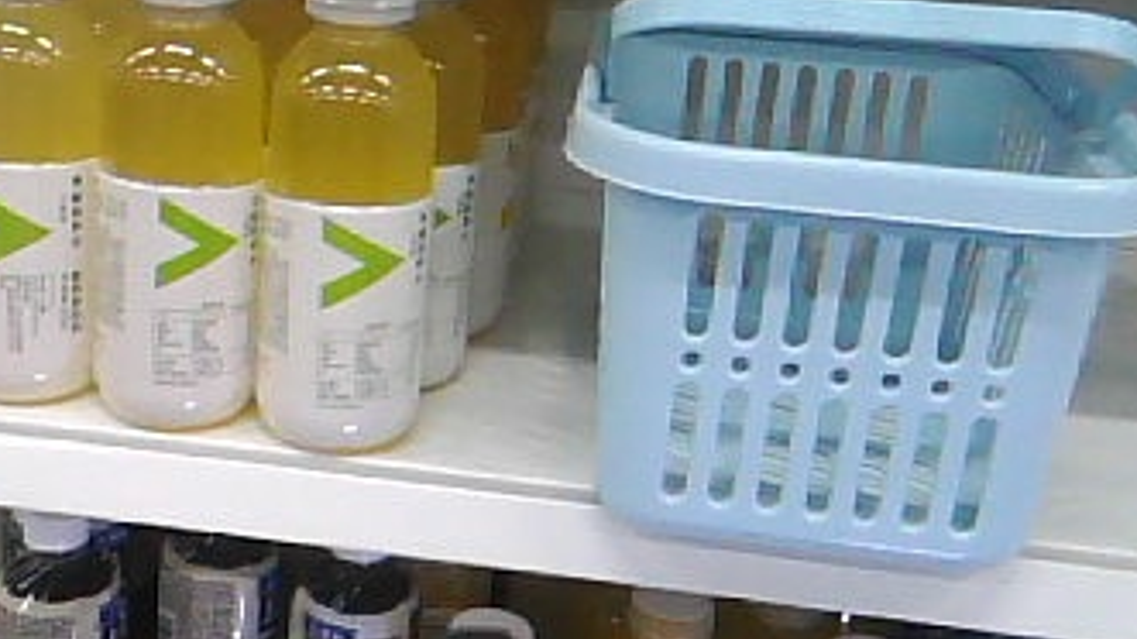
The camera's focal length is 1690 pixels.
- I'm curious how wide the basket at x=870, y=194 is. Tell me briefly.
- Something like 15.9cm.
